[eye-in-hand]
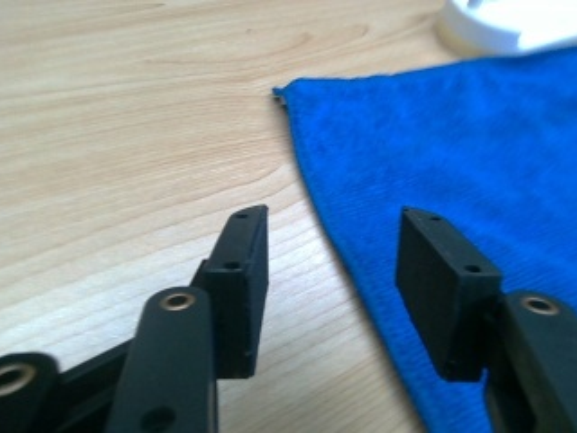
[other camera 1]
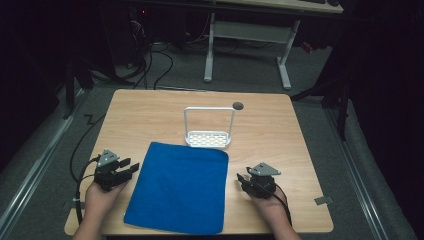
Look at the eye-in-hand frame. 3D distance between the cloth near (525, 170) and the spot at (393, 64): 101mm
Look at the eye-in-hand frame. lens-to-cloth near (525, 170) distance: 201mm
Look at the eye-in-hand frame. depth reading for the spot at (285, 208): 177mm
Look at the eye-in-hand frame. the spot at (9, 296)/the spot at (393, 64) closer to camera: the spot at (9, 296)
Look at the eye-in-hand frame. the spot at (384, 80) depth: 223mm
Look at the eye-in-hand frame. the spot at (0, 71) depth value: 201mm
